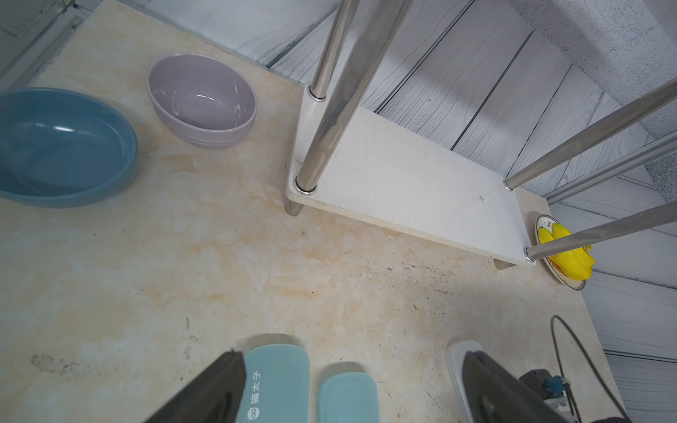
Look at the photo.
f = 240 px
quick check: the smaller lilac bowl located at column 203, row 97 left or right of the tool tip
Return JSON.
Answer:
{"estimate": "left"}
My fingers need to get to the blue bowl located at column 69, row 148. Left or right, up or down, forward or back, by how much each? Measure in cm. Return JSON. Count right and down and forward as positive.
Answer:
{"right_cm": -28.8, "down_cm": -4.3, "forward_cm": 19.1}
How far above or below the gripper's pointing line is the smaller lilac bowl located at column 203, row 97 in the wrist camera image? Measure in cm. Return JSON. Use signs: + is down.
Answer:
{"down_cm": -8.6}
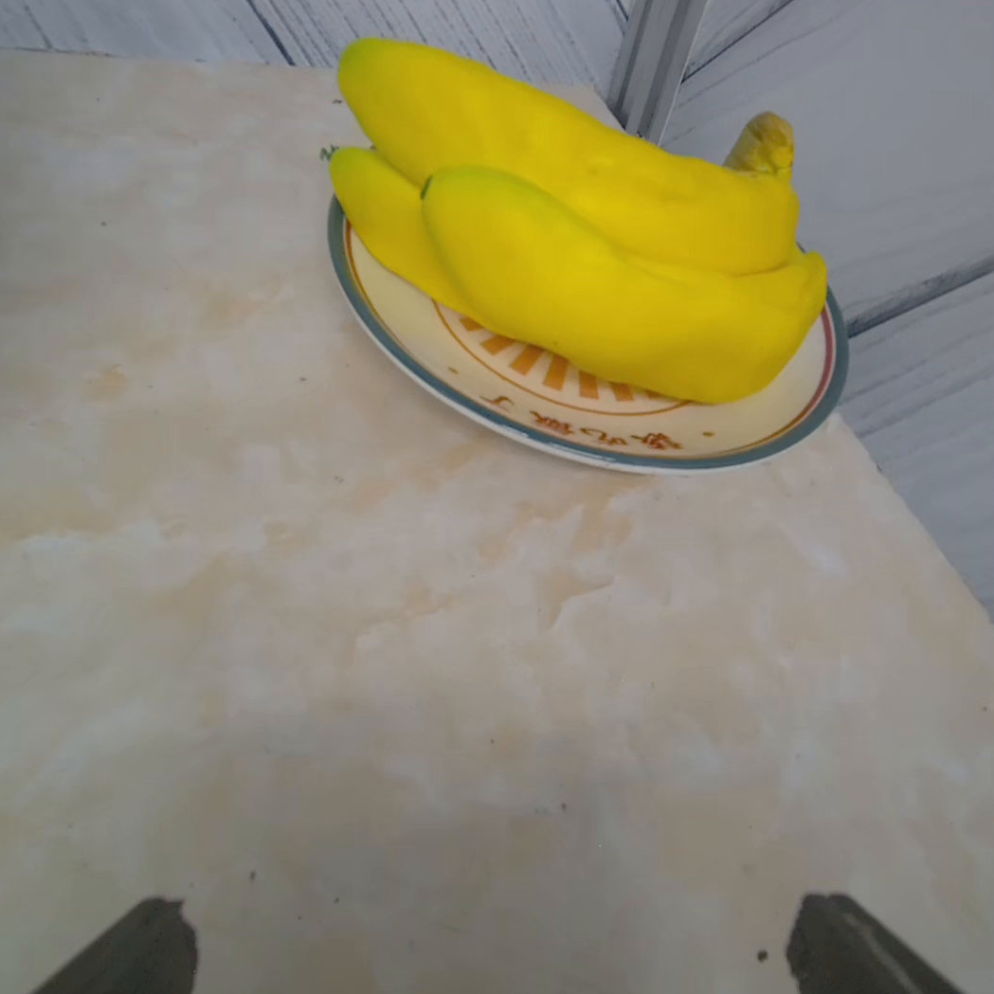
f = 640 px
quick check: the plate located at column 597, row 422 left or right of the tool tip
Return JSON.
Answer:
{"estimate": "right"}
How far above or below the gripper's pointing line is the plate in the wrist camera image? Measure in cm. Return JSON. Positive means down.
Answer:
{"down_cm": -2.7}
